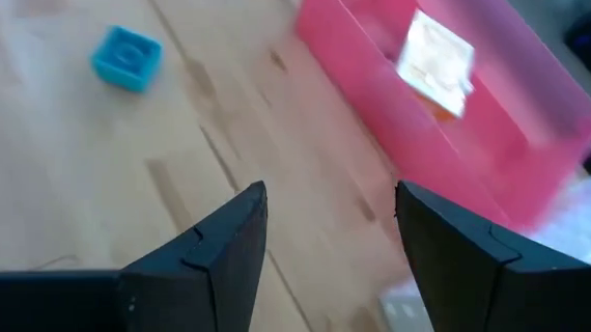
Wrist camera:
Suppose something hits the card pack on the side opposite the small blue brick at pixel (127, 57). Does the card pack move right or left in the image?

Left

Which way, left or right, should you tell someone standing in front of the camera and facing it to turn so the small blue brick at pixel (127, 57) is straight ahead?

Right

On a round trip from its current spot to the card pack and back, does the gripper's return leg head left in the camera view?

Yes

